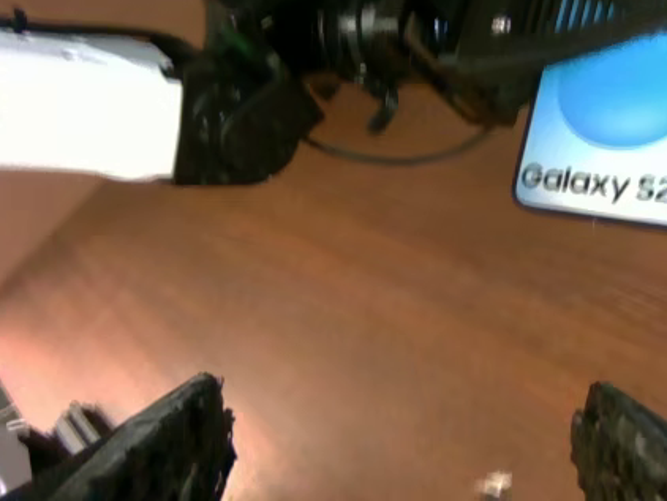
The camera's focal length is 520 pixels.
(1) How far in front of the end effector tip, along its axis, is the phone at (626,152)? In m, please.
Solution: Roughly 0.113 metres.
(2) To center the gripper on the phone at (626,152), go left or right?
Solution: Right.
